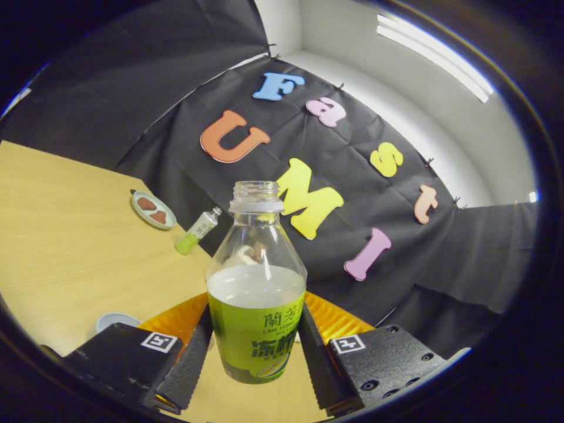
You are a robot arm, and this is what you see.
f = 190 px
Is point column 305, row 309 out past 0.08 m from the camera? (Y/N)
Answer:
Y
Is point column 321, row 234 or is point column 111, row 268 the farther one from the camera?
Answer:
point column 321, row 234
the depth at point column 227, row 129?
Answer:
0.838 m
What's the distance from my viewpoint to point column 239, row 216?
Answer:
0.103 m
Give the depth of point column 383, row 187 relative to the camera.
Answer:
0.933 m
How much distance separates the camera from point column 110, row 196?
Answer:
0.421 m
